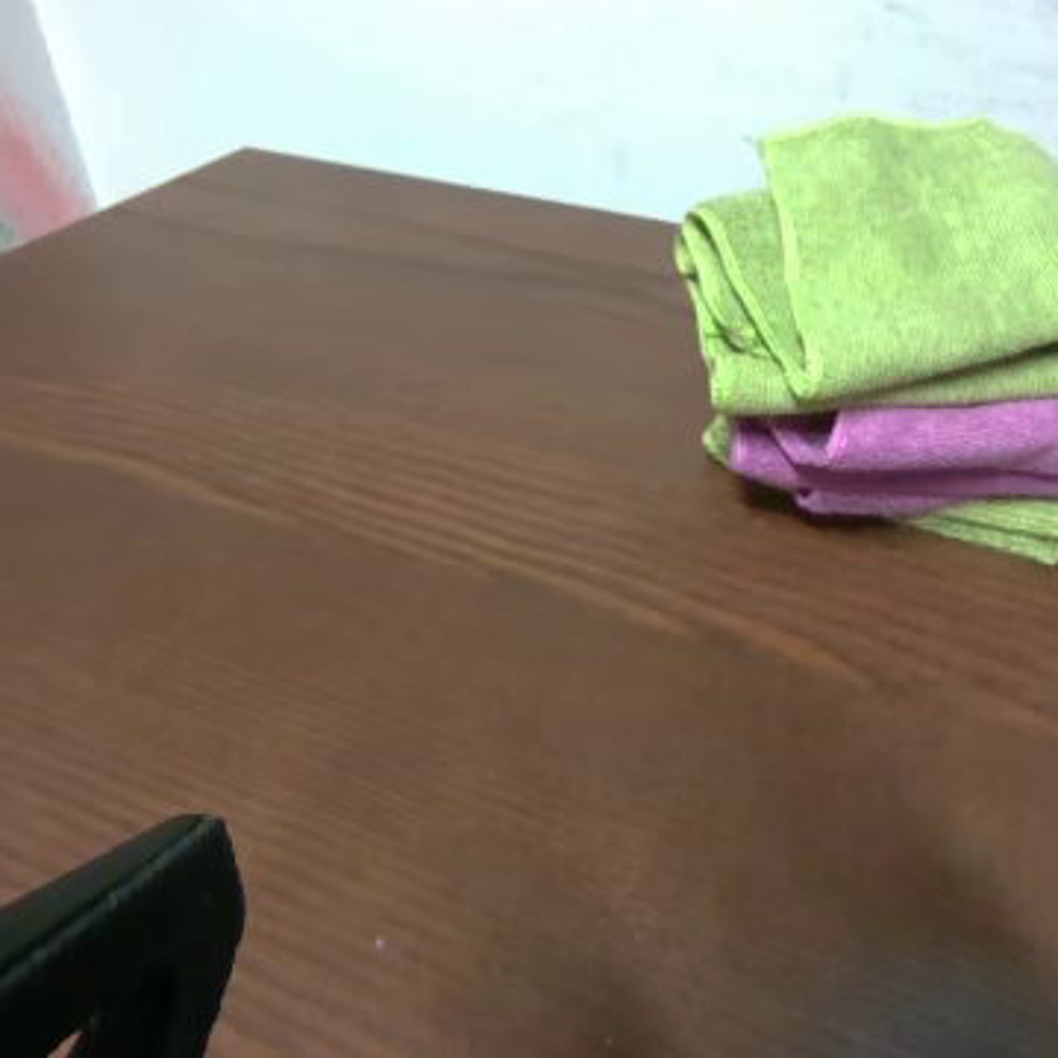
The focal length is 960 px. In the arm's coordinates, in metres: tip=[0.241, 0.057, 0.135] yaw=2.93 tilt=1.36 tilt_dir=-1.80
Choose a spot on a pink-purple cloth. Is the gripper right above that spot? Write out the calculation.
Pink-purple cloth: at (871, 459)
Going straight down, the gripper lands: below the image
Error right in the image ≈ 0.076 m
Error up in the image ≈ 0.215 m
Image right, in the arm's axes = (cos(yaw), sin(yaw)) = (cos(2.93), sin(2.93)) = (-0.978, 0.210)
Image up, in the arm's axes = (-sin(yaw), cos(yaw)) = (-0.210, -0.978)
Move = error right · image right + error up · image up = 0.076 · (-0.978, 0.210) + 0.215 · (-0.210, -0.978) = (-0.119, -0.194) m
New position = tip + move = (0.241, 0.057) + (-0.119, -0.194) = (0.122, -0.137) m
Length of the move = √((-0.119)² + (-0.194)²) = 0.228 m
Lined up (within 0.02 m)? 0.228 ≥ 0.02, so no
